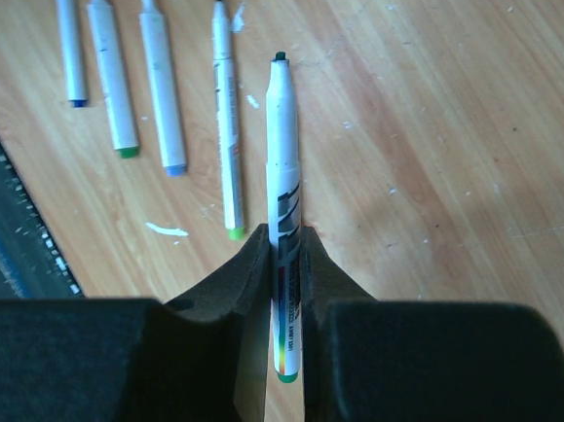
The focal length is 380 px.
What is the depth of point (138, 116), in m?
0.239
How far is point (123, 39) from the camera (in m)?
0.231
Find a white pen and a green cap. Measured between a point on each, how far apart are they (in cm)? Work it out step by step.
White pen: at (152, 20), depth ≈ 21.1 cm
Green cap: at (236, 234), depth ≈ 21.8 cm
Offset across the image ≈ 12.9 cm
Depth offset = 21.8 − 21.1 = 0.7 cm
Straight-line distance = √(offset across the image² + depth offset²) = √(12.9² + 0.7²) = 12.9 cm
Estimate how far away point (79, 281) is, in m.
0.296
